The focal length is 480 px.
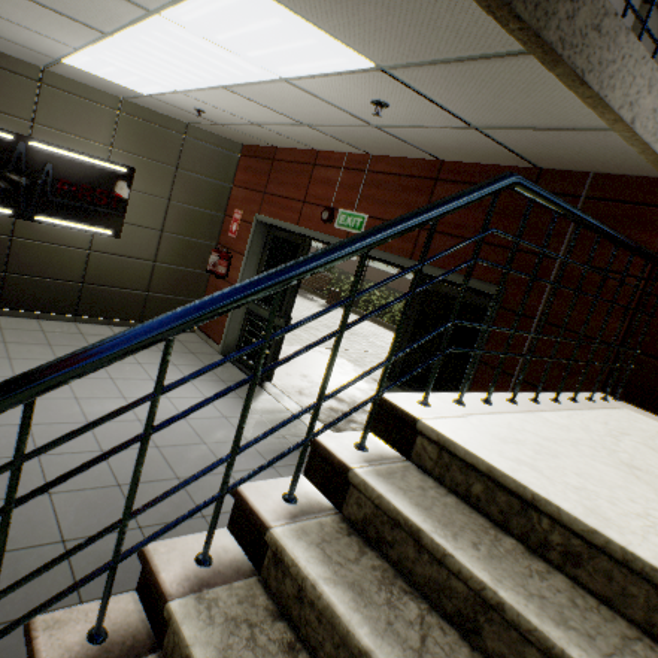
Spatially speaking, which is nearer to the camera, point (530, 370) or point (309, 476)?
point (309, 476)

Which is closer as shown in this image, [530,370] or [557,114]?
[557,114]

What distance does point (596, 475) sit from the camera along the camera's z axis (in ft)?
6.08

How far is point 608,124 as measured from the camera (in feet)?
8.02

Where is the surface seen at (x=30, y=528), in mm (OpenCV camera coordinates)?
(-1920, 1271, 2978)

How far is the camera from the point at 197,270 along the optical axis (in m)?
7.81

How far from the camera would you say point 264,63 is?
122 inches

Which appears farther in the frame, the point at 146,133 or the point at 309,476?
the point at 146,133

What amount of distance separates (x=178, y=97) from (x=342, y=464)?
489 centimetres

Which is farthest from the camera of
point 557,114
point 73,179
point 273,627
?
point 73,179

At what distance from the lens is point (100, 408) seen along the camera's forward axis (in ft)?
15.4

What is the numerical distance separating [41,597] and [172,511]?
111cm

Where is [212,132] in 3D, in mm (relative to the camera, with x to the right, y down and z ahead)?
(-1823, -3062, 7061)

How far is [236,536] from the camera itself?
167 centimetres

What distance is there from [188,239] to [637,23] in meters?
6.21

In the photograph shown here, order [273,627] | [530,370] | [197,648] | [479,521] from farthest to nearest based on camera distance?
[530,370] > [479,521] > [273,627] > [197,648]

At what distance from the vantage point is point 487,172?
440 centimetres

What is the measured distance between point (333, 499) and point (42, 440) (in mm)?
3233

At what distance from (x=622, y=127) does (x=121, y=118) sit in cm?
610

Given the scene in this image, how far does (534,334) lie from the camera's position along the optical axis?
243cm

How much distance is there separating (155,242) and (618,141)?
242 inches

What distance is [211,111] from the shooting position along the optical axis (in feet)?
17.6

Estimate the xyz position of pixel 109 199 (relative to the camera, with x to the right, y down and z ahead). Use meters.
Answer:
(-3.16, -1.87, 6.47)
